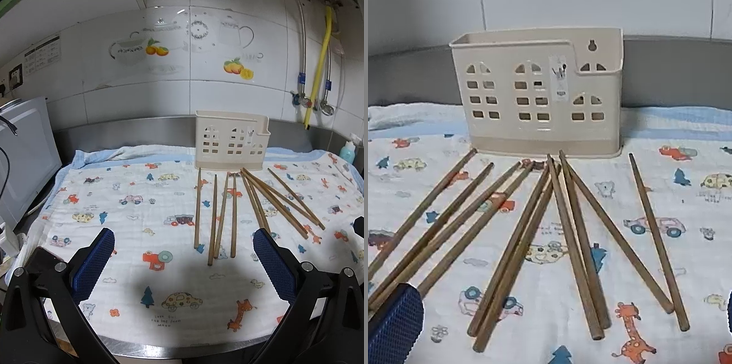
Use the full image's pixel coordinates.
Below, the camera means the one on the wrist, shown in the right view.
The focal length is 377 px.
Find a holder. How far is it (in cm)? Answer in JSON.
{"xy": [540, 92], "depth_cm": 40.9}
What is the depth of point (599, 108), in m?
0.414
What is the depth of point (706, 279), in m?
0.283
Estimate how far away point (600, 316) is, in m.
0.259
